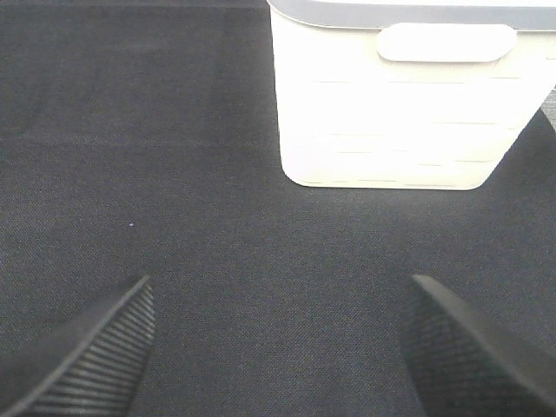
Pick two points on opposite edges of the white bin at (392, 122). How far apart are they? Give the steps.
Physical size: about 21.0 cm
Edge pixels: (276, 95), (547, 95)
Apparent size = 547 - 276 = 271 px
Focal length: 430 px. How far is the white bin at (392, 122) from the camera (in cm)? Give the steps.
Depth = focal length * physical size / apparent size = 430 * 21.0 / 271 = 33.3 cm
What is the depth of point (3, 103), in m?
0.532
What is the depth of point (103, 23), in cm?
64.6
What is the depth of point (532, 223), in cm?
42.6
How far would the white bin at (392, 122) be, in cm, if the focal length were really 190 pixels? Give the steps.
Depth = focal length * physical size / apparent size = 190 * 21.0 / 271 = 14.7 cm
